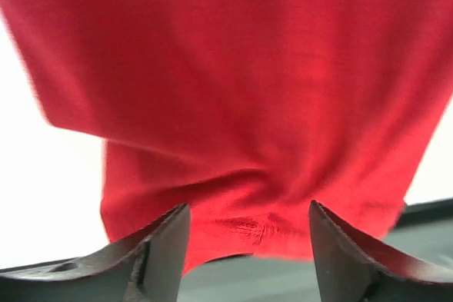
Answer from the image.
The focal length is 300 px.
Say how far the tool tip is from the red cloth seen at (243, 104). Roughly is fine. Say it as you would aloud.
five centimetres
